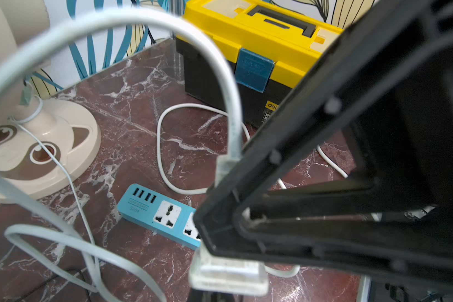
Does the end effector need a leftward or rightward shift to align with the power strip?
Left.

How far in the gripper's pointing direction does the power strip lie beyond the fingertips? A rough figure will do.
~17 cm.

